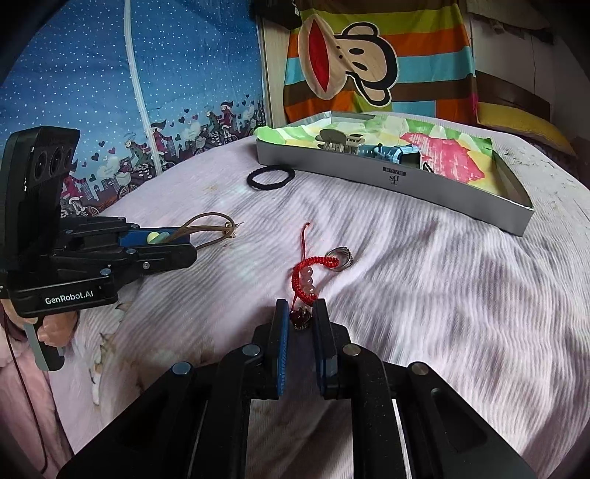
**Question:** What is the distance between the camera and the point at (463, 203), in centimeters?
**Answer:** around 17.2 cm

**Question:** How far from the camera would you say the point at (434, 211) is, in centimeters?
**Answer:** around 18.2 cm

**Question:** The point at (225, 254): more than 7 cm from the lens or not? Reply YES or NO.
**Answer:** YES

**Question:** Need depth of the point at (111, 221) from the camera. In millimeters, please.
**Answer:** around 139 mm

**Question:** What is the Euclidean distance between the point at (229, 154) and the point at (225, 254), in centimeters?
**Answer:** around 20.3 cm

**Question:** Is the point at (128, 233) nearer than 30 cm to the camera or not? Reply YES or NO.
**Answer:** YES

